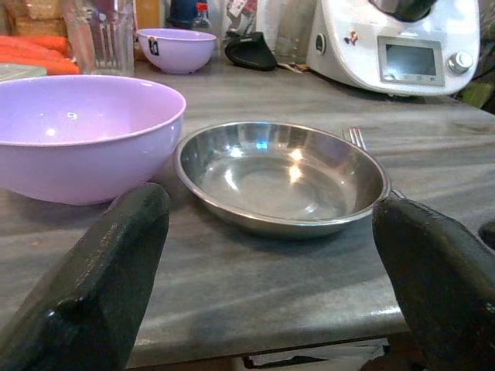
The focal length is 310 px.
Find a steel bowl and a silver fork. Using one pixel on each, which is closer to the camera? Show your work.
Steel bowl: at (286, 181), depth ~ 26.2 cm
Silver fork: at (354, 133), depth ~ 38.6 cm
Depths: 26.2 < 38.6
Answer: steel bowl
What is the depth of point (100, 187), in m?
0.18
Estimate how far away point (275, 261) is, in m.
0.19
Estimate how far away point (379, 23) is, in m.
0.53
